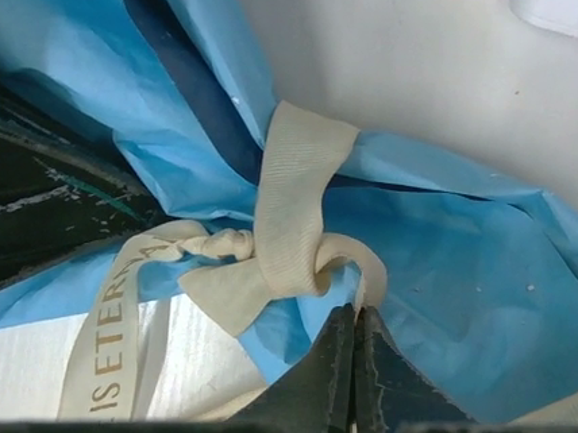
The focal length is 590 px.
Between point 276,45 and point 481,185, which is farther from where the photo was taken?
point 276,45

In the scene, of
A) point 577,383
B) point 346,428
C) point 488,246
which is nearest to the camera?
point 346,428

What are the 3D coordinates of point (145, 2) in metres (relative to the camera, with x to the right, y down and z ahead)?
(-0.036, -0.055, 0.158)

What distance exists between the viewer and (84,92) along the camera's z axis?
166 mm

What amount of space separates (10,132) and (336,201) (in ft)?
0.29

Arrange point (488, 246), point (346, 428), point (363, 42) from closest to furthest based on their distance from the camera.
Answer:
point (346, 428) < point (488, 246) < point (363, 42)

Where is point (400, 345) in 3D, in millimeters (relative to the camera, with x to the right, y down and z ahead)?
(31, 36, 156)

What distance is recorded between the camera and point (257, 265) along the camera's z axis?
0.17 m

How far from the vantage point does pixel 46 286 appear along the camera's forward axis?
20.9 cm

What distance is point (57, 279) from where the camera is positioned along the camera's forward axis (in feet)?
0.68

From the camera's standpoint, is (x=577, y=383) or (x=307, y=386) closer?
(x=307, y=386)

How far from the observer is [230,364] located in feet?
0.69

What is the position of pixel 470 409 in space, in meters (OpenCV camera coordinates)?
(0.049, 0.052, 0.150)

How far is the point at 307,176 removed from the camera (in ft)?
0.51

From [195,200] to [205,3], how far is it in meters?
0.06

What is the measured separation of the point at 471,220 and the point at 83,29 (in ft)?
0.39

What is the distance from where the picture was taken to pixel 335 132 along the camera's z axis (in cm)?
16.1

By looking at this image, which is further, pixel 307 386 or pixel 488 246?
pixel 488 246

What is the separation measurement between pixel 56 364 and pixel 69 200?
79mm

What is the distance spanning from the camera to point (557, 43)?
185 mm

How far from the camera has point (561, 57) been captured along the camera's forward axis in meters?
0.18

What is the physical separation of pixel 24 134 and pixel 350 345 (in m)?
0.10

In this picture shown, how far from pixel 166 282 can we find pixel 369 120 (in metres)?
0.09
